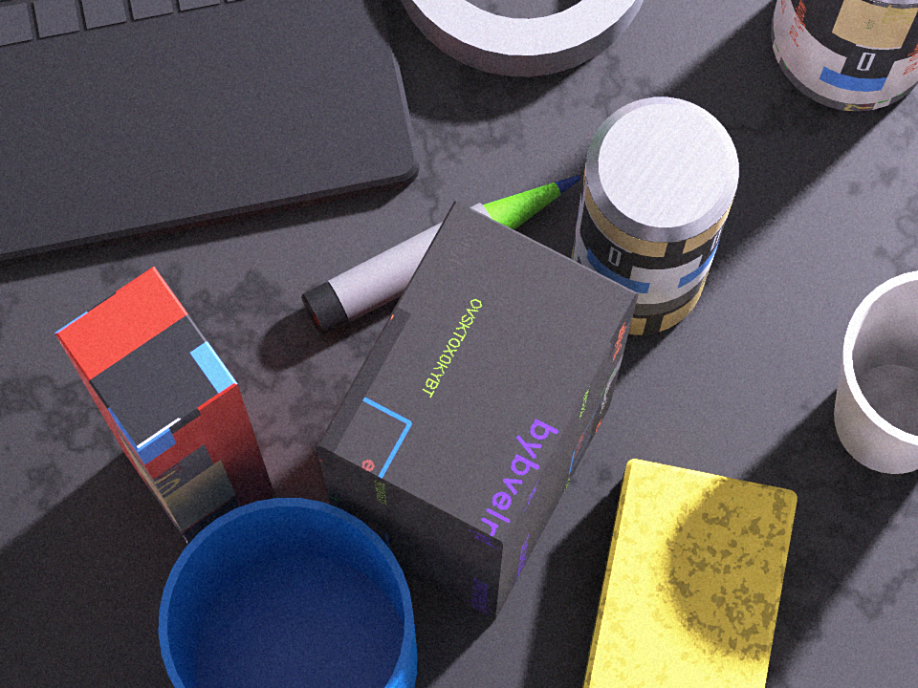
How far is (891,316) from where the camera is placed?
965 millimetres

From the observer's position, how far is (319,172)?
102.8cm

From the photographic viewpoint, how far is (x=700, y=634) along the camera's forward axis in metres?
0.964

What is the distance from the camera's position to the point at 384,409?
849 millimetres

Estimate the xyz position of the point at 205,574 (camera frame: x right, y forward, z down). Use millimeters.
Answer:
(-92, 943, 83)

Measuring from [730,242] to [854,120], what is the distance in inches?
2.84

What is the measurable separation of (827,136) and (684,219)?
17.0 centimetres

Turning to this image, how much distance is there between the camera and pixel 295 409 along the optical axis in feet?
3.336

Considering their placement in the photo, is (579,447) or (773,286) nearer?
(579,447)

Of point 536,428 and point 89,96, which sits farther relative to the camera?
point 89,96

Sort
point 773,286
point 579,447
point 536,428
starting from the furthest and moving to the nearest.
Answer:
point 773,286 > point 579,447 > point 536,428

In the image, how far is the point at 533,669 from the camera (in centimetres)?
99.1

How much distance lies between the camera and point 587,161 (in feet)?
2.970

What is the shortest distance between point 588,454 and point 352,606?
0.109 m

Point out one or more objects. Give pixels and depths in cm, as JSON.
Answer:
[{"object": "can", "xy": [656, 204], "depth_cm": 89.7}]

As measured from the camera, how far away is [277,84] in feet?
3.404

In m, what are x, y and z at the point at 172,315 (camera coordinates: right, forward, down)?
(-0.092, 0.838, -0.009)

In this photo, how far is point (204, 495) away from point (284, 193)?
0.482 feet
